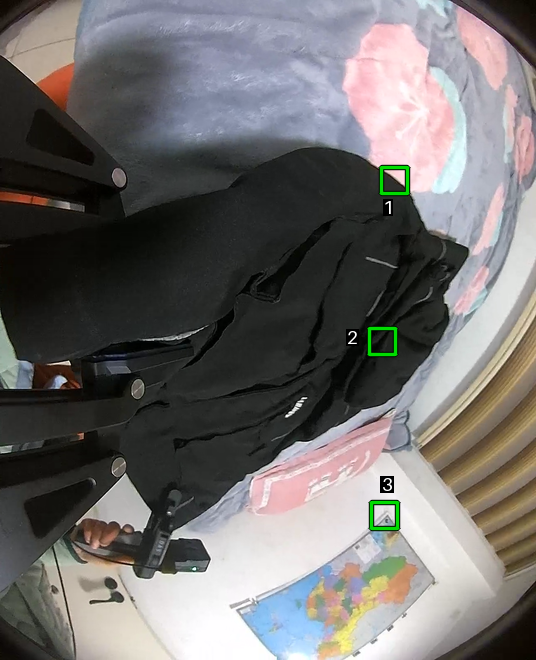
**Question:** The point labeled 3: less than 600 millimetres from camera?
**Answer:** no

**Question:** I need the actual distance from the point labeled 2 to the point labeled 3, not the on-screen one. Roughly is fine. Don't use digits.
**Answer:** one thousand two hundred twenty-one millimetres

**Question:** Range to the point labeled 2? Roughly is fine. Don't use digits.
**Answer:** three hundred six millimetres

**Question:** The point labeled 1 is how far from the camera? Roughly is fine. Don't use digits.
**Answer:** one hundred sixty-two millimetres

